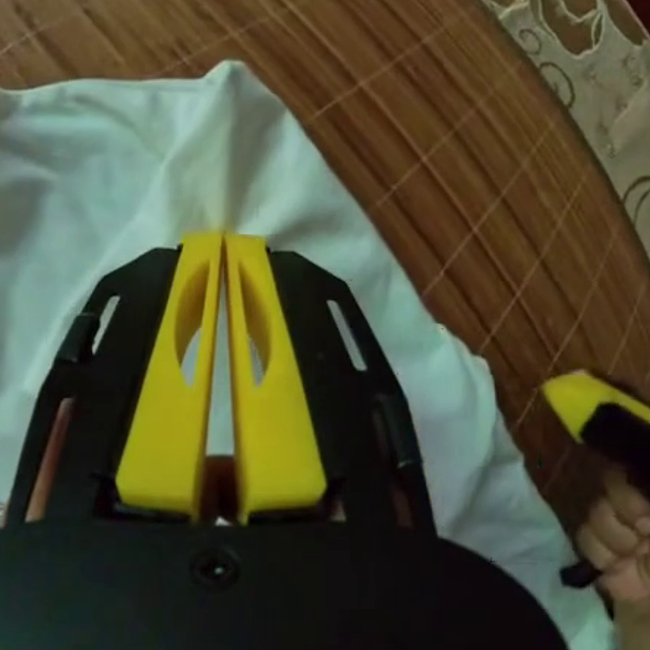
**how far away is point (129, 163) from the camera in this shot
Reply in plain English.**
0.181 metres, roughly.

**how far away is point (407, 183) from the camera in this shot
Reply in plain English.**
0.268 metres, roughly.

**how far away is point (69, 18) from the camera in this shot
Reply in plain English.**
0.169 metres, roughly.

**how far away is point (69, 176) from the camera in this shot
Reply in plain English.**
0.169 metres, roughly.

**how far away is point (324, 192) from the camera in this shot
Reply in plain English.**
0.222 metres, roughly.

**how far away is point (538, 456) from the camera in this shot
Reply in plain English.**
0.318 metres, roughly.

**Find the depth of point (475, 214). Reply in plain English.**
0.295 metres or so.

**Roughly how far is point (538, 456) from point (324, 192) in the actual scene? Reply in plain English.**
The distance is about 0.269 metres.

